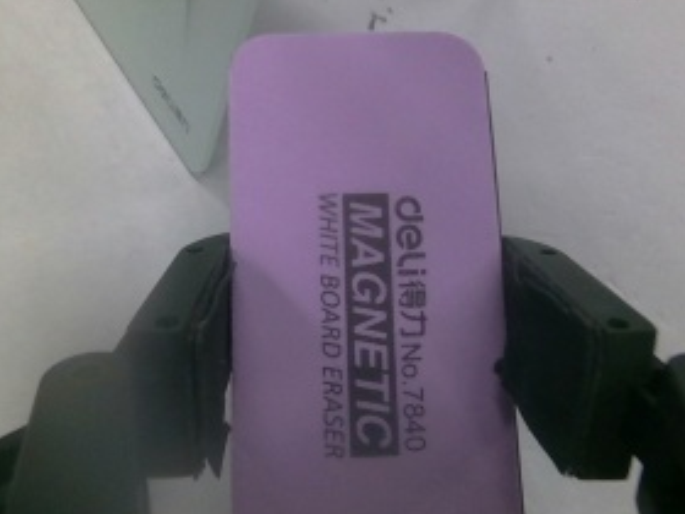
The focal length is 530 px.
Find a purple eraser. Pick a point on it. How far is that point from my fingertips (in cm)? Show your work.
Where the fingertips would meet: pixel (359, 272), depth ≈ 11.2 cm
Purple eraser: pixel (373, 439), depth ≈ 7.9 cm
Ahead = object depth - fingertip depth = 7.9 - 11.2 = -3.3 cm
Right of the fingertips ≈ -0.1 cm
Down from the fingertips ≈ 2.3 cm
Total distance = sqrt(ahead^2 + right^2 + down^2) = sqrt((-3.3)^2 + (-0.1)^2 + 2.3^2) = 4.0 cm
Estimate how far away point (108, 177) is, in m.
0.17
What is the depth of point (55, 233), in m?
0.16
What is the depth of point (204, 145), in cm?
15.3
